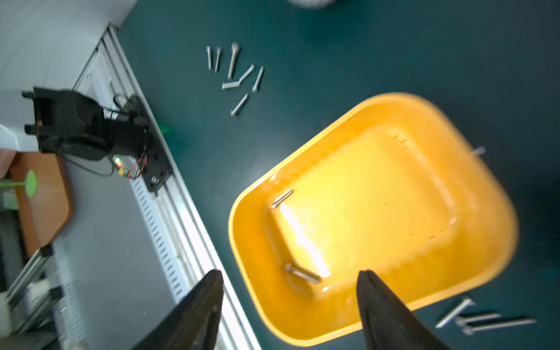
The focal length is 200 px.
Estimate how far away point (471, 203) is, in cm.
18.6
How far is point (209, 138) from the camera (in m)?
0.35
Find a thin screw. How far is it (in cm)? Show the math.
Position in the image: (467, 302)
Opposite edges: (438, 322), (471, 298)
Apparent span = sqrt((471 - 438)^2 + (322 - 298)^2) = 41 px
Real span ≈ 4.1 cm
Distance = focal length * real span / apparent span = 200 * 4.1 / 41 = 20.0 cm
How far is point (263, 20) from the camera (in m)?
0.32
